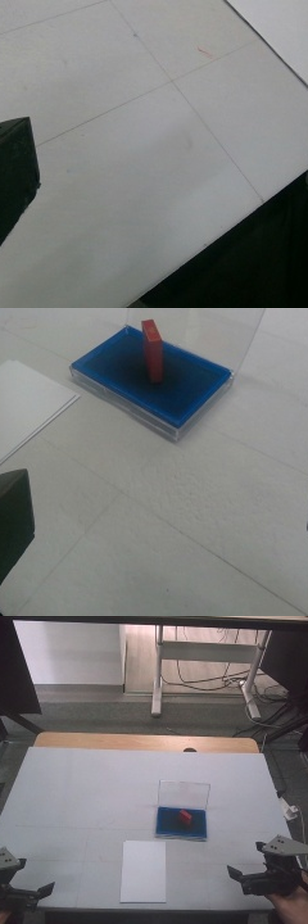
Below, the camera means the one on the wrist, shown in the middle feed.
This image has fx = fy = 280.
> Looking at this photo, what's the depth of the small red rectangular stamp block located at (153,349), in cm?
22.7 centimetres
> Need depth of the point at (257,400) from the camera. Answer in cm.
25.9 centimetres
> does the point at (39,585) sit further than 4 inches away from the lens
Yep
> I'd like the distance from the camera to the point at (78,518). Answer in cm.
20.1 centimetres
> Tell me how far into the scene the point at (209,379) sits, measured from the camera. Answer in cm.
25.5 centimetres
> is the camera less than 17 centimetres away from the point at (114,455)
Nope
